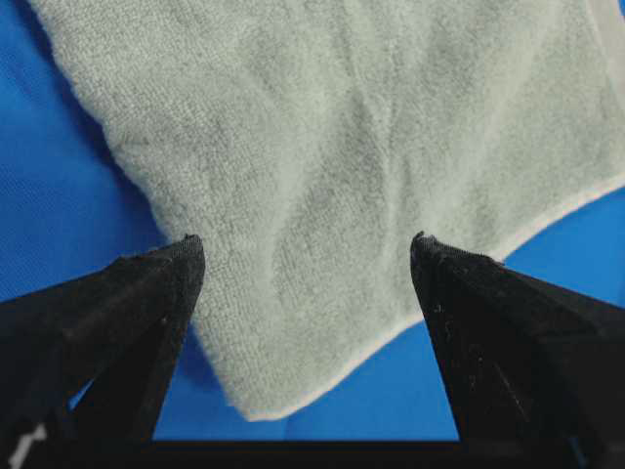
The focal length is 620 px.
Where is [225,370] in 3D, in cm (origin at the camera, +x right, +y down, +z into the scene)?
(-3.0, 5.5, 24.2)

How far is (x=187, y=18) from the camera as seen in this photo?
0.282m

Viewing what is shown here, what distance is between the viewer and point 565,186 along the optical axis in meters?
0.368

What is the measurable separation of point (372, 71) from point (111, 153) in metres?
0.139

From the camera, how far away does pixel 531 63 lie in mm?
364

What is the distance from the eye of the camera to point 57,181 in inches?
10.31

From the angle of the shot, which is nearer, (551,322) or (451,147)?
(551,322)

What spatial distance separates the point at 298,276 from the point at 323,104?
8.9 cm

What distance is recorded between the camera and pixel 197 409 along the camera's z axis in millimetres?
268

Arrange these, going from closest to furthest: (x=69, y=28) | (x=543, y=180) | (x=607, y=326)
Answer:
(x=607, y=326) < (x=69, y=28) < (x=543, y=180)

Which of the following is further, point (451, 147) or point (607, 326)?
point (451, 147)

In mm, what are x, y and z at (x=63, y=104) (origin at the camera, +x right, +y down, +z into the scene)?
(-103, -55, 269)

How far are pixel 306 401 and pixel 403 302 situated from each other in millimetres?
80

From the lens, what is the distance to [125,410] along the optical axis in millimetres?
126

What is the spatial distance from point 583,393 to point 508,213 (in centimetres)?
27.4

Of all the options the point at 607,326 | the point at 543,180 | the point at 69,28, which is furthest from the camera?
the point at 543,180

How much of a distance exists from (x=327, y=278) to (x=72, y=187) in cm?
11.8

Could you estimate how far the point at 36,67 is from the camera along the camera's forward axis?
26.7cm

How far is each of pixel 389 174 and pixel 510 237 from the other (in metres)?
0.092

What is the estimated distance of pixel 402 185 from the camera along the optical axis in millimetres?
306

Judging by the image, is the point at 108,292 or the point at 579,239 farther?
the point at 579,239

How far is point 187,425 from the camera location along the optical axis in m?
0.266

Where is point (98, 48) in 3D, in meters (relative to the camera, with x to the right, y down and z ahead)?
(-0.087, -0.077, 0.263)
